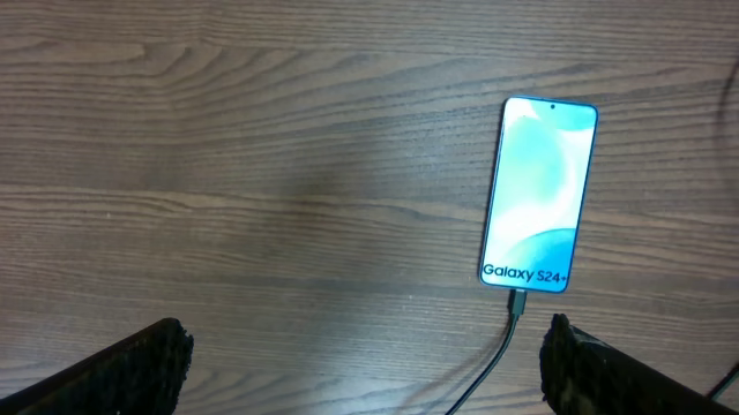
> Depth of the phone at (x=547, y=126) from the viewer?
It's roughly 30.2 cm from the lens.
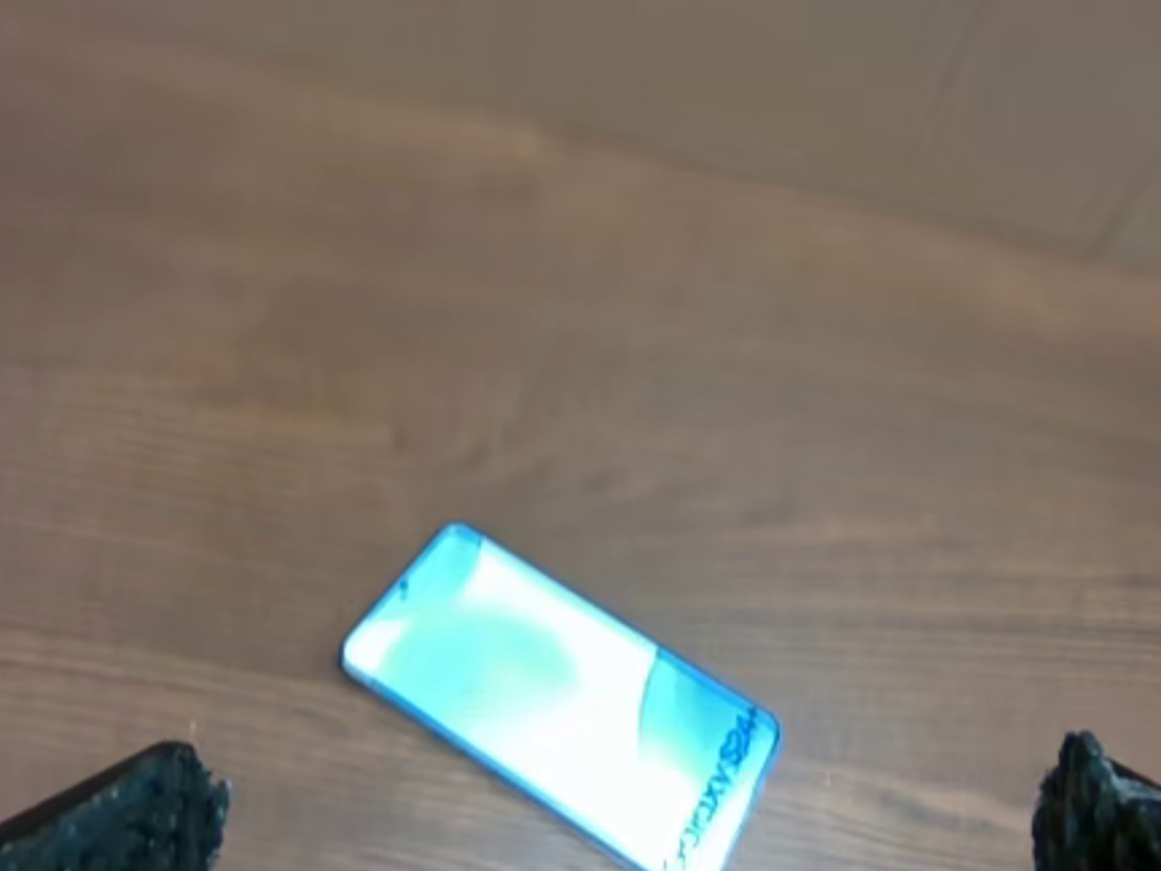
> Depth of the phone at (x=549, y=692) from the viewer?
It's roughly 32.5 cm from the lens.
